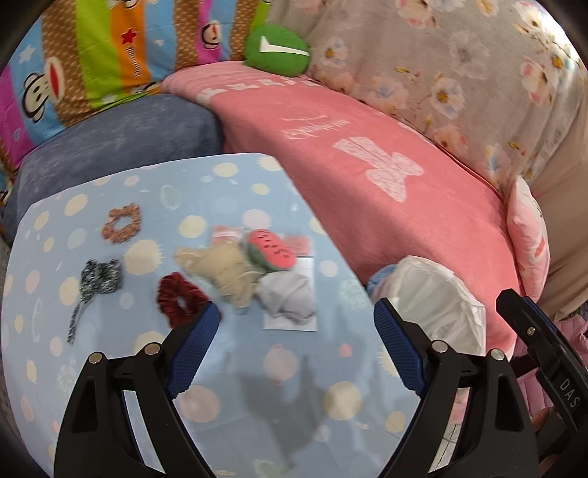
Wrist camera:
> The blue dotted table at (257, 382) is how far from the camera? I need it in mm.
Depth: 222 mm.
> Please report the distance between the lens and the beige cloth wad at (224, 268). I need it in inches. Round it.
10 in, roughly.
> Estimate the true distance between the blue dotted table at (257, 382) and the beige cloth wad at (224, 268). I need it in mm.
Roughly 143 mm.
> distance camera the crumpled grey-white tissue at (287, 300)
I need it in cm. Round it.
I'd say 26 cm.
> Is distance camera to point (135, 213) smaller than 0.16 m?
No.
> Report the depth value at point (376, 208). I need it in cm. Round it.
Close to 44 cm.
